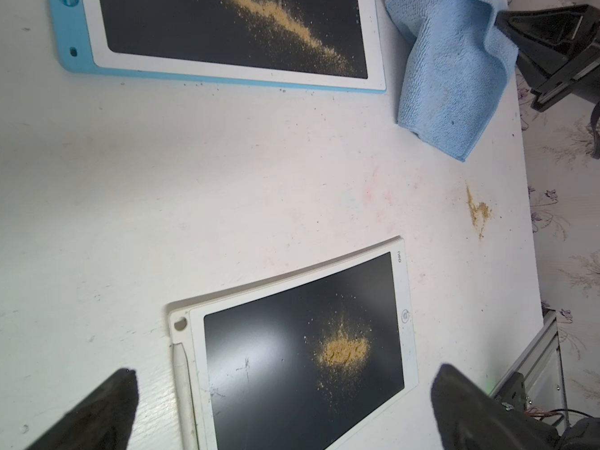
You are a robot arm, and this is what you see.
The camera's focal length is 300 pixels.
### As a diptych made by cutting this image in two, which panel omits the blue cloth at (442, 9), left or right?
Left

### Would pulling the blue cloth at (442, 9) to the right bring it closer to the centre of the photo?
No

